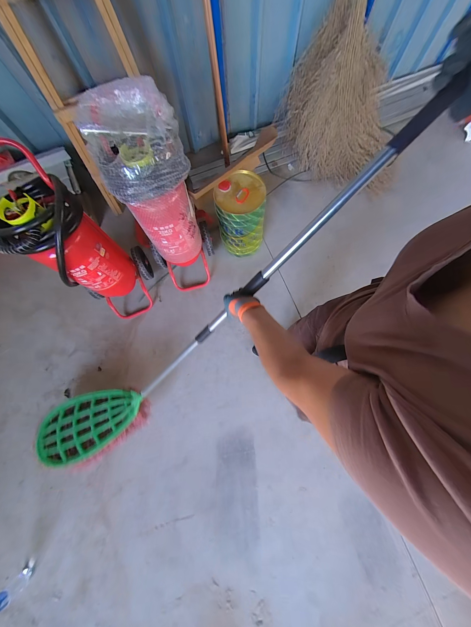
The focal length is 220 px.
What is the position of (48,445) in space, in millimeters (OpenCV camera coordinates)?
(-897, 630, 1058)

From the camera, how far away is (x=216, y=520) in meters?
1.164

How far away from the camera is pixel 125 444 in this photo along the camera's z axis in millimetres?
1265

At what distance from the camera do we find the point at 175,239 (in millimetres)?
1067

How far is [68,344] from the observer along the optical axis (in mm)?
1437

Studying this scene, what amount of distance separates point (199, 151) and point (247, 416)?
1838 mm

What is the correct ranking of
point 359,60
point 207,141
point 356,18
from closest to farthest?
point 356,18 < point 359,60 < point 207,141

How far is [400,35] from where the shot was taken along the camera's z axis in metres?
1.365

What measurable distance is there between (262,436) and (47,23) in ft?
7.252

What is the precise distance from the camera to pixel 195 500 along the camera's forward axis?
1.196 m

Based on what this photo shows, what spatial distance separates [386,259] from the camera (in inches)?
59.21

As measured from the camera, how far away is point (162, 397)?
1.316 metres

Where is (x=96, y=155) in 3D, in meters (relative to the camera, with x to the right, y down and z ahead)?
(-0.474, -0.542, 0.756)

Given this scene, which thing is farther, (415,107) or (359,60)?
(415,107)

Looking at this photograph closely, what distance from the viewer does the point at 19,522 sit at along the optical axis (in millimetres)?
1205

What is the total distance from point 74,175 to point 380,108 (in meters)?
2.059

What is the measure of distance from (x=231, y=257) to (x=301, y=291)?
507mm

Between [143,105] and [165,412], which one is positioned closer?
[143,105]

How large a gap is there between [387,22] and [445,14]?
0.643m

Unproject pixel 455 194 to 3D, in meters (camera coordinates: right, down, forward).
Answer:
(1.387, -0.753, 1.393)

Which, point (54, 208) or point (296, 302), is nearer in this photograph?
point (54, 208)

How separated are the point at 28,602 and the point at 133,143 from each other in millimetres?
2225

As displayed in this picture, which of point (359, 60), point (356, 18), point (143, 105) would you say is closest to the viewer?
point (143, 105)
